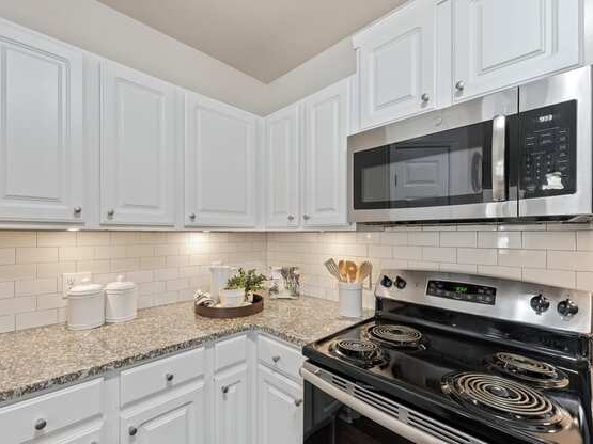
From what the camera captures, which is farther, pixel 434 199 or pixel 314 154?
pixel 314 154

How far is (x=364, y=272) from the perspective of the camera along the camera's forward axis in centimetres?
176

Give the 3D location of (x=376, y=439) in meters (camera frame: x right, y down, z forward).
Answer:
(0.25, 0.70, 0.97)

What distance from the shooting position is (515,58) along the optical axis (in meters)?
1.07

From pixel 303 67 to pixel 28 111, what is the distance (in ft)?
5.91

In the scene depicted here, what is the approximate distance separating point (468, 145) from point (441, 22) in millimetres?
535

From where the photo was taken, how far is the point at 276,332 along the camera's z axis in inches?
58.5

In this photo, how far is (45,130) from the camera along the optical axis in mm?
1180

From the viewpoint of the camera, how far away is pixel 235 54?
7.06ft

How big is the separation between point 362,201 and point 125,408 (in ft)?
4.46

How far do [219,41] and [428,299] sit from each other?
2.04 m

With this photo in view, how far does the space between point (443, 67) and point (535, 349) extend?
1.16 metres

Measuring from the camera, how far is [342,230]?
5.47 ft

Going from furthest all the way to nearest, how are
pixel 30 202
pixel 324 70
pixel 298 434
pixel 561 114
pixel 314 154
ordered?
pixel 324 70 → pixel 314 154 → pixel 298 434 → pixel 30 202 → pixel 561 114

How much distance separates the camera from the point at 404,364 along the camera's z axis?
1106 millimetres

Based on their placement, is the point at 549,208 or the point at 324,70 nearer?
the point at 549,208

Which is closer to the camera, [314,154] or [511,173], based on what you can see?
[511,173]

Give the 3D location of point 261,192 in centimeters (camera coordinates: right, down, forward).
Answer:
(-25, -21, 207)

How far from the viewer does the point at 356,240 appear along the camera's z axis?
1.93 metres

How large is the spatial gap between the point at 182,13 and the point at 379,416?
2.20 metres

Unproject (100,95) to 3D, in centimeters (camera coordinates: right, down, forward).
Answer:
(-93, -60, 135)

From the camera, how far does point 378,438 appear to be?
967 millimetres

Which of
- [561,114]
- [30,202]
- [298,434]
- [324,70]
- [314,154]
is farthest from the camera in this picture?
[324,70]
